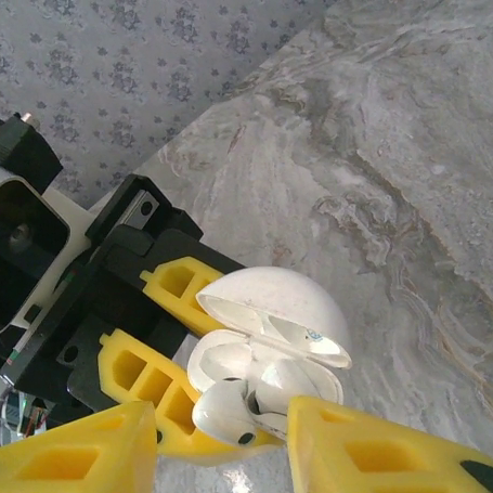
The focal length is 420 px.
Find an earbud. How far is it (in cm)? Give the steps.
Pixel: (221, 415)
Edge pixels: (216, 383), (228, 442)
Size in pixels = √((228 - 216)² + (442 - 383)²) = 60 px
Actual size ≈ 1.5 cm
Depth = focal length × actual size / size in pixels = 420 × 1.5 / 60 = 10.5 cm
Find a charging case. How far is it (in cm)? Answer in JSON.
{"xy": [276, 314], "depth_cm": 10.4}
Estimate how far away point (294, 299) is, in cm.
10.4
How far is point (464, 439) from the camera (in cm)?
25.0
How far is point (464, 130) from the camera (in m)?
0.370
